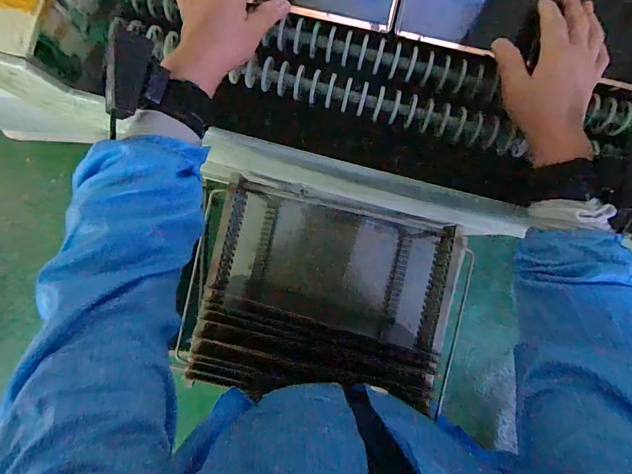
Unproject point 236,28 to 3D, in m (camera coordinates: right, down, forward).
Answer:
(-0.082, -0.216, 0.388)

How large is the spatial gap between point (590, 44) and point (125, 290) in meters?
0.506

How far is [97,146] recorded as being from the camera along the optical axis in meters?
0.318

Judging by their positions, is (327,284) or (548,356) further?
(327,284)

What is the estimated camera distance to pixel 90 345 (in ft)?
0.845

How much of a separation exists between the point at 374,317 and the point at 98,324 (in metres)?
0.759

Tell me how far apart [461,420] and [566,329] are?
544mm

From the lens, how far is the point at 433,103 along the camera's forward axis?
1.455 feet

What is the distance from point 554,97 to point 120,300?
43.5cm

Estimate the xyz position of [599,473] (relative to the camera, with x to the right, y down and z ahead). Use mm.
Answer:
(227, 190, 301)

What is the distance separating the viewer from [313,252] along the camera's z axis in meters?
0.947

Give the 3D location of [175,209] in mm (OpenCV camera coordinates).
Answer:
(-126, -24, 336)

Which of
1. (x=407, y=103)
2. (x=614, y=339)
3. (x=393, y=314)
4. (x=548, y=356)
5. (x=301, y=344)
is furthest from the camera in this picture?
(x=393, y=314)

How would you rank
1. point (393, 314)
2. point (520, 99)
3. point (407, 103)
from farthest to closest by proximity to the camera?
point (393, 314) → point (407, 103) → point (520, 99)

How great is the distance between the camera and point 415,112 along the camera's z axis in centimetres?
45.0

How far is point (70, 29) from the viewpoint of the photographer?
444mm

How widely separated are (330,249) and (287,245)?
110 millimetres

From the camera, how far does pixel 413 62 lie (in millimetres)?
444

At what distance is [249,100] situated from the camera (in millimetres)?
466

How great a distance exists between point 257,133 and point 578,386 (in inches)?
16.76

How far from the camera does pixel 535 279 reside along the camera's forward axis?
14.46 inches

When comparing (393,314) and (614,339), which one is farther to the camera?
(393,314)

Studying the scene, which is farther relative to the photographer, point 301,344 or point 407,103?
point 301,344
